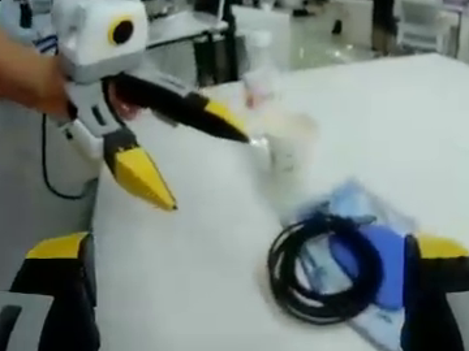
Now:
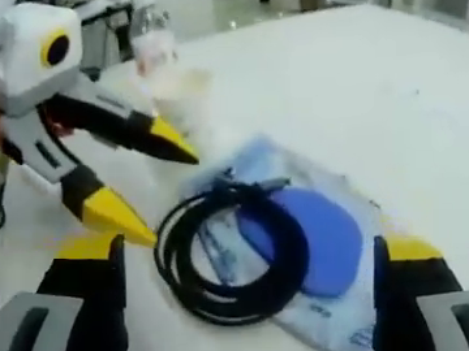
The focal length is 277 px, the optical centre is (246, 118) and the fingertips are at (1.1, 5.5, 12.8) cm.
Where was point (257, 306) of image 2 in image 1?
[338, 311]
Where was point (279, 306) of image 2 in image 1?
[355, 312]
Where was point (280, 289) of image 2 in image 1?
[358, 299]
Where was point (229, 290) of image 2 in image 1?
[319, 297]
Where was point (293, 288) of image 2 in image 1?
[368, 300]
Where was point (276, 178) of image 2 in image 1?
[366, 215]
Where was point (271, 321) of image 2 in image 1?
[348, 324]
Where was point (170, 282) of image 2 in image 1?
[272, 287]
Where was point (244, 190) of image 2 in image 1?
[337, 221]
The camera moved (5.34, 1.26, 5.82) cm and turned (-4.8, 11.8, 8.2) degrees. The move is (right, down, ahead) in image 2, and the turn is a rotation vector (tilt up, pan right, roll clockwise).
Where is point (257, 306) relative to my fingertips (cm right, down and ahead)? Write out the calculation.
In image 1: (338, 311)
Lens distortion: too large to triangulate
Depth ≈ 14.8 cm
Right of the camera ≈ 0.7 cm
Down from the camera ≈ 12.1 cm
Offset = (right, down, depth) - fingertips = (0.7, 12.1, 14.8) - (1.1, 5.5, 12.8) = (-0.4, 6.6, 2.0) cm
If I closed now, would that point be between the fingertips? no
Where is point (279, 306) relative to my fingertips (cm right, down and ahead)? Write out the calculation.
In image 1: (355, 312)
Lens distortion: too large to triangulate
Depth ≈ 14.8 cm
Right of the camera ≈ 2.1 cm
Down from the camera ≈ 12.1 cm
Offset = (right, down, depth) - fingertips = (2.1, 12.1, 14.8) - (1.1, 5.5, 12.8) = (1.0, 6.6, 2.0) cm
If I closed now, would that point be between the fingertips? no
